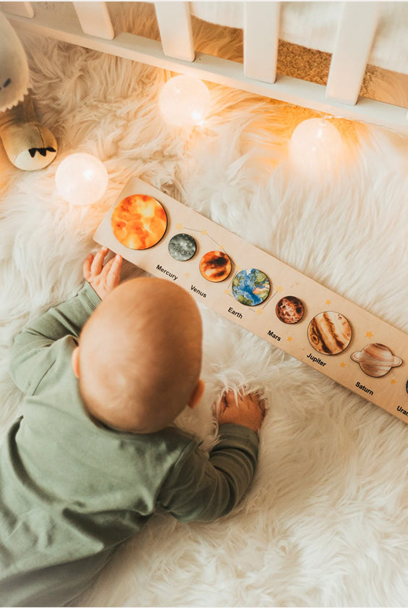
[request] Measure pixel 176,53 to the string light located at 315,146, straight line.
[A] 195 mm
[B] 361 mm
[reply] [A] 195 mm
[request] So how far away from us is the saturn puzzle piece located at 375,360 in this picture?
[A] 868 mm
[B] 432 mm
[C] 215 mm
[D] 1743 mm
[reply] [A] 868 mm
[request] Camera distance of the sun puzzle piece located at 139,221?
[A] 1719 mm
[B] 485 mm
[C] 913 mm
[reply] [C] 913 mm
